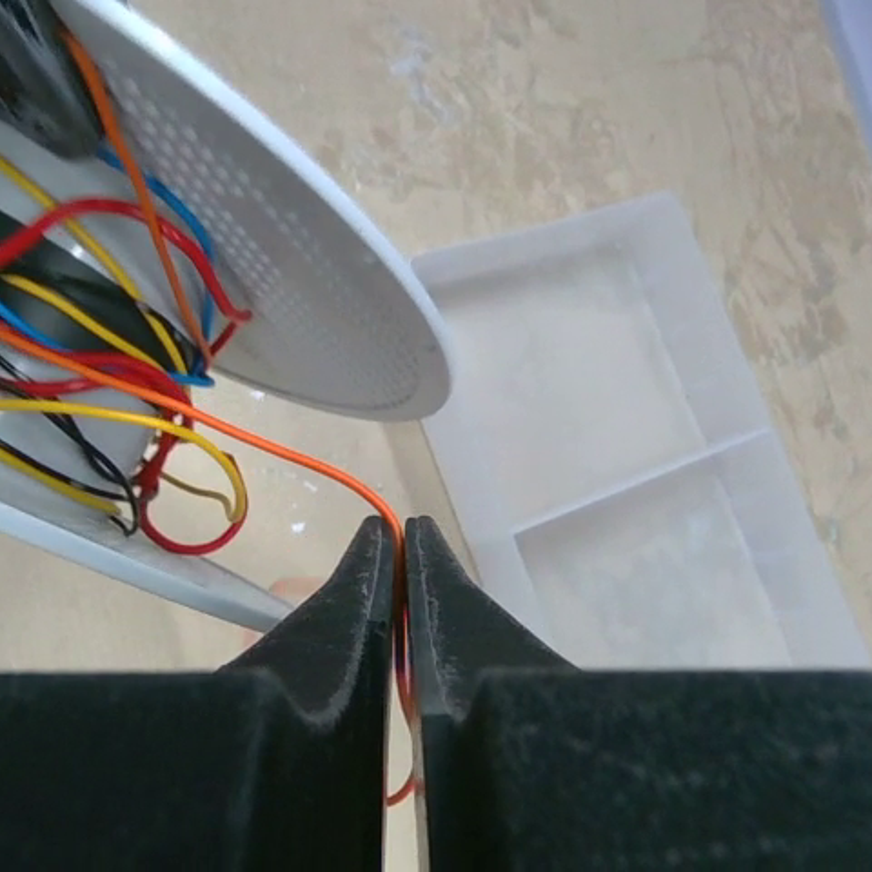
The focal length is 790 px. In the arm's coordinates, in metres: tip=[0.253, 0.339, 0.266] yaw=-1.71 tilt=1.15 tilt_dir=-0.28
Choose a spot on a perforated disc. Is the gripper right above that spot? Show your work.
Perforated disc: pixel (336, 346)
Going straight down, the gripper lands at: (253, 597)
Error right in the image ≈ -0.008 m (measured in the arm's xy plane; from this camera angle, the point appears right of the landing spot)
Error up in the image ≈ 0.044 m
Image right, in the arm's axes = (cos(yaw), sin(yaw)) = (cos(-1.71), sin(-1.71)) = (-0.139, -0.990)
Image up, in the arm's axes = (-sin(yaw), cos(yaw)) = (0.990, -0.139)
Move = error right · image right + error up · image up = -0.008 · (-0.139, -0.990) + 0.044 · (0.990, -0.139) = (0.045, 0.002) m
Target = tip + move = (0.253, 0.339) + (0.045, 0.002) = (0.298, 0.341) m
Length of the move = √(0.045² + 0.002²) = 0.045 m
Lined up (within 0.02 m)? 0.045 ≥ 0.02, so no
